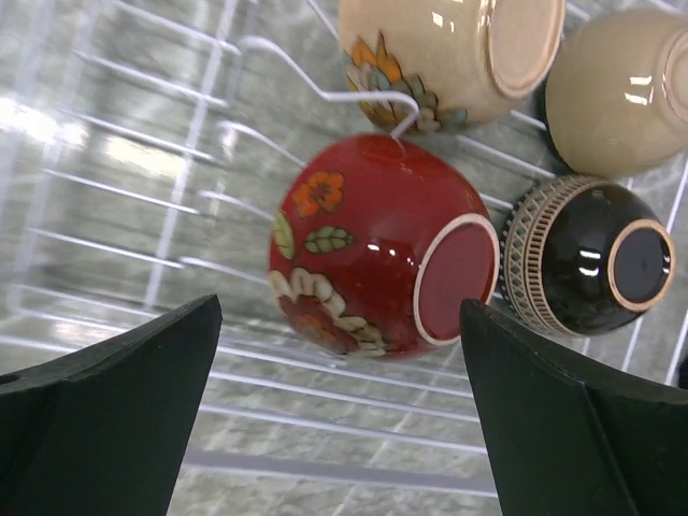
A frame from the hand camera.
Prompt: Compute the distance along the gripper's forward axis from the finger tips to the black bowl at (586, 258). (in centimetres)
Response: 7.2cm.

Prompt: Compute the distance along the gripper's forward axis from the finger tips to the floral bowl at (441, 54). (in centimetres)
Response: 9.3cm.

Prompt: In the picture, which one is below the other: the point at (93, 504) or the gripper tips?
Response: The point at (93, 504) appears below the gripper tips in the picture.

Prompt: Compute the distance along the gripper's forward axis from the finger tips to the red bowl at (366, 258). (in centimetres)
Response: 2.3cm.

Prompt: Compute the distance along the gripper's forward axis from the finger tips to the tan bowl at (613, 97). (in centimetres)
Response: 15.0cm.

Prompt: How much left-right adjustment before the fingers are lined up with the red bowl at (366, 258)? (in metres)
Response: 0.010m right or so.

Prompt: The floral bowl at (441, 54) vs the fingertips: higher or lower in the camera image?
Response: The floral bowl at (441, 54) is higher in the camera image.

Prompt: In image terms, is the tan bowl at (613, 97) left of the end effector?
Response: no

